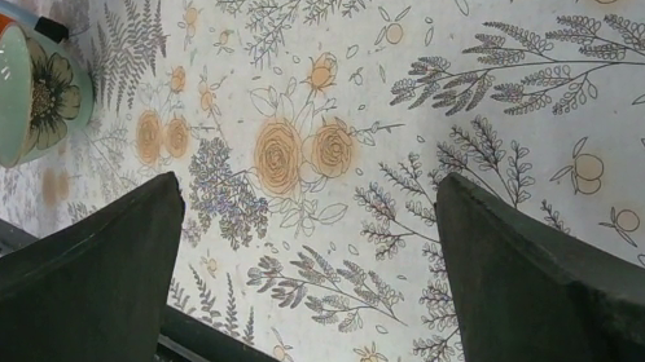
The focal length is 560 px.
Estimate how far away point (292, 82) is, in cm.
29.7
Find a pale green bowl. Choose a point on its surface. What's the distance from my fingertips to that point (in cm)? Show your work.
Where the fingertips would meet: pixel (308, 182), depth ~ 14.9 cm
Pale green bowl: pixel (40, 84), depth ~ 42.4 cm
Forward = object depth - fingertip depth = 42.4 - 14.9 = 27.5 cm
Right of the fingertips ~ -20.5 cm
Down from the fingertips ~ -4.0 cm
Straight-line distance = sqrt(forward**2 + right**2 + down**2) = sqrt(27.5**2 + (-20.5)**2 + (-4.0)**2) = 34.5 cm
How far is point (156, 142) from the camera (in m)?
0.402
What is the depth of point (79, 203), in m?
0.502
